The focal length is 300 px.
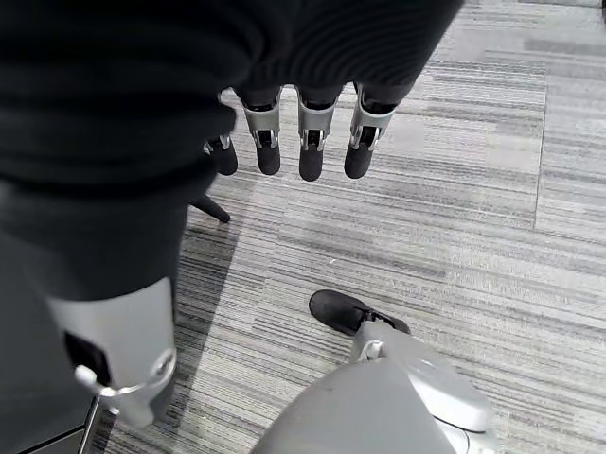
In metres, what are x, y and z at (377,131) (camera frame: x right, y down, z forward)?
(0.042, -0.051, 0.141)

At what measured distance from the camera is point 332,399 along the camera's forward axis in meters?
0.143

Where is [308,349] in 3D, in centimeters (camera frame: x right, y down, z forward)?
(3.6, 20.1, 55.4)

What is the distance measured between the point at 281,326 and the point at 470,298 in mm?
338

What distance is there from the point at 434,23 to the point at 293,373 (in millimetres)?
565

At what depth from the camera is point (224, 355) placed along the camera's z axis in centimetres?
58.4

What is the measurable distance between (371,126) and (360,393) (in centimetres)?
13.1

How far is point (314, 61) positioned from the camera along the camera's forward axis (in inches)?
2.89

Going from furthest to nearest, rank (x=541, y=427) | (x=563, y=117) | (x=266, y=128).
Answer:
(x=563, y=117), (x=541, y=427), (x=266, y=128)

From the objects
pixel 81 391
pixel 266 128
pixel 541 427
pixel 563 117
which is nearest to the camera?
pixel 266 128

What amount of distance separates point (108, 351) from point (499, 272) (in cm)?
60.8

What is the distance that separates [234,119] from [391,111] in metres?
0.079

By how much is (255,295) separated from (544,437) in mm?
520

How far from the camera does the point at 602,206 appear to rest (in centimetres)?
51.2

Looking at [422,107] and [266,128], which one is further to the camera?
[422,107]

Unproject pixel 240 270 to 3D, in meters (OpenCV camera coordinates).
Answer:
(-0.099, 0.062, 0.618)

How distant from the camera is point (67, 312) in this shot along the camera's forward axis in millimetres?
61

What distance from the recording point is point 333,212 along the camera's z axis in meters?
0.607

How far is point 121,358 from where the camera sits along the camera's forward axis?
0.070 meters

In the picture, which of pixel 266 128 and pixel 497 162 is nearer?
pixel 266 128

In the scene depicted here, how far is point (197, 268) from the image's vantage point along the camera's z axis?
640 mm

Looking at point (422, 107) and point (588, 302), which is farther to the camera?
point (422, 107)

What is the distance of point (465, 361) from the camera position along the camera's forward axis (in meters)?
0.498
